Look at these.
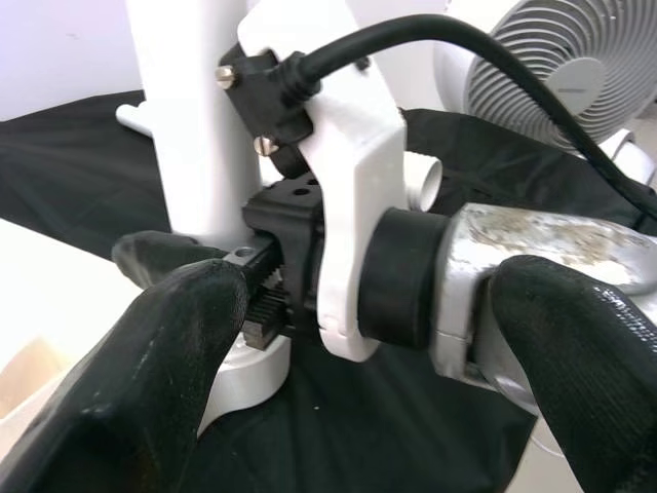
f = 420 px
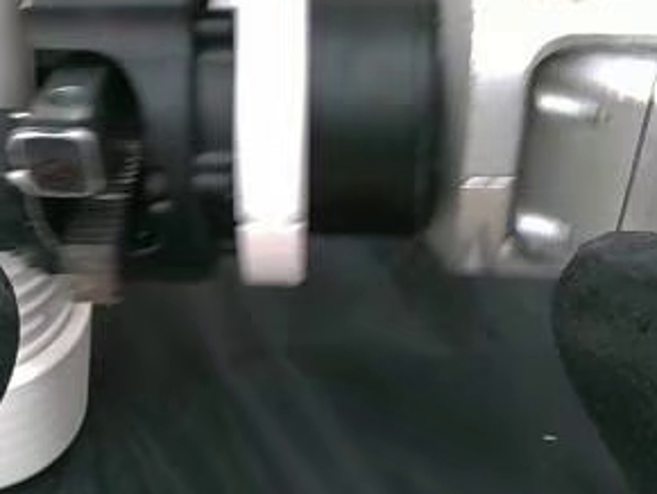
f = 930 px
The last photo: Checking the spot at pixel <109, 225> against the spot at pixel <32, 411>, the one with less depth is the spot at pixel <109, 225>.
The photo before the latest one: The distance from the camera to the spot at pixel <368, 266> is 11.7 centimeters.
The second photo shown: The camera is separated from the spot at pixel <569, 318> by 10.2 centimeters.
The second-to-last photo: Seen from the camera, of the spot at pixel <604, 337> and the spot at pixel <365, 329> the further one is the spot at pixel <365, 329>.
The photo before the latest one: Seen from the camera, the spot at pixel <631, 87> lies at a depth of 46.2 centimeters.
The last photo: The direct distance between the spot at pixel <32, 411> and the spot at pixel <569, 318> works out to 10.0 centimeters.
